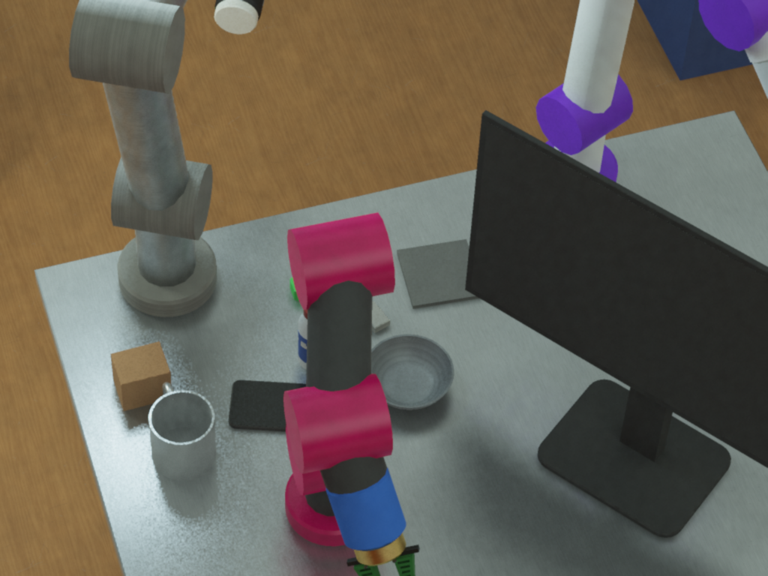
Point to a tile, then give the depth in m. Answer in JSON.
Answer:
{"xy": [436, 273], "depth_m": 3.306}

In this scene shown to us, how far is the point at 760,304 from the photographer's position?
8.998 feet

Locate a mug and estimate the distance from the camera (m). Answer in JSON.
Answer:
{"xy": [182, 434], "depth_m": 3.130}

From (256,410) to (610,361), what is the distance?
0.486 m

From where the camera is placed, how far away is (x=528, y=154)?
9.283 feet

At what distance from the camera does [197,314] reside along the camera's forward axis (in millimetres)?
3257

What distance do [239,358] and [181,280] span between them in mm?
137

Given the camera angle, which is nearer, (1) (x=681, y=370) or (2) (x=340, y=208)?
(1) (x=681, y=370)

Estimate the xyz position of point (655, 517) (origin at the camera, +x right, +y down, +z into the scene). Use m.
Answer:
(0.354, 0.299, 3.067)

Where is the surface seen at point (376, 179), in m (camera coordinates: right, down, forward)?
(-0.015, -0.202, 4.382)

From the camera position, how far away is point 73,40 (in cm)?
273.3

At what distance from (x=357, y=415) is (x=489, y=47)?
2133 millimetres

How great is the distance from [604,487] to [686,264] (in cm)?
43.2

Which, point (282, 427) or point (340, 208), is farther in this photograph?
point (340, 208)

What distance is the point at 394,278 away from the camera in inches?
103.19

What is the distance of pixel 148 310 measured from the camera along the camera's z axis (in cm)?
324.1

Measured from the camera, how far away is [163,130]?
2918 mm

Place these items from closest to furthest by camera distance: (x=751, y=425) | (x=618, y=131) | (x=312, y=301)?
1. (x=312, y=301)
2. (x=751, y=425)
3. (x=618, y=131)

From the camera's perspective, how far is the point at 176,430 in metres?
3.134
